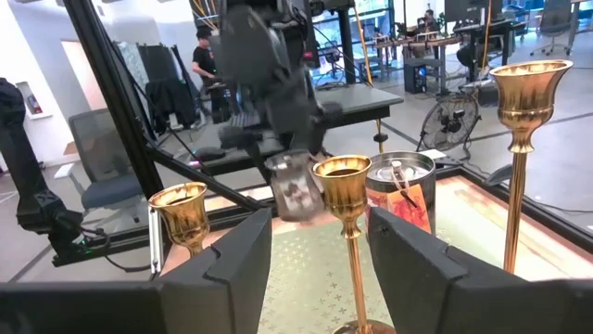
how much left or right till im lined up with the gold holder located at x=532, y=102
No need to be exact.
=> Right 11cm
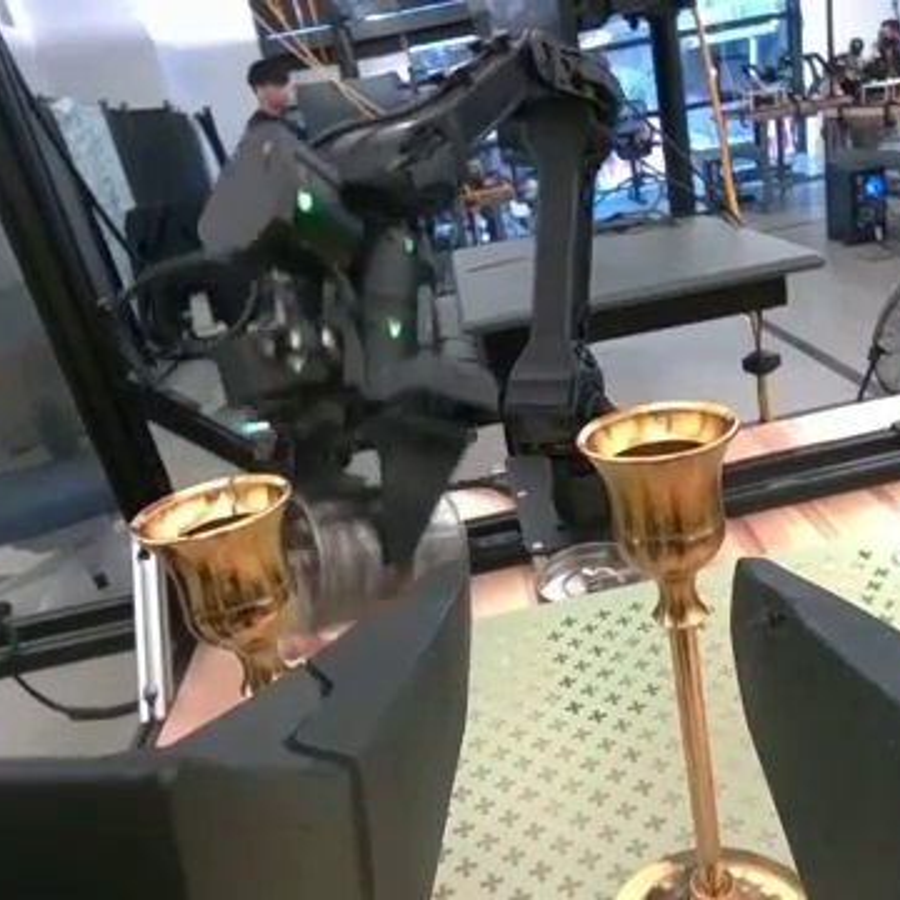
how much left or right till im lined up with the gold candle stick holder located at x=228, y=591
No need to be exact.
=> Left 7cm
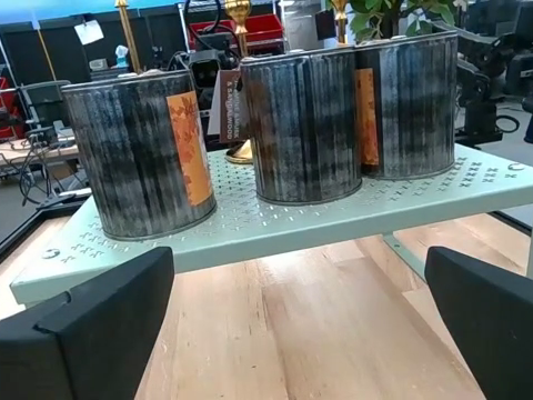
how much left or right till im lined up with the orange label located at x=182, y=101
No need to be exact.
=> Left 6cm
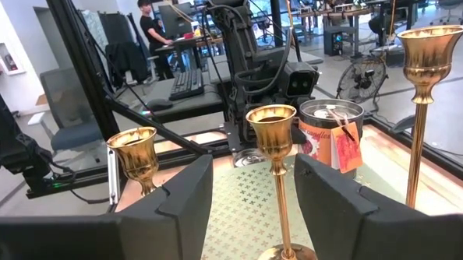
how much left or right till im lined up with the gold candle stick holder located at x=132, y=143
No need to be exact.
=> Left 7cm
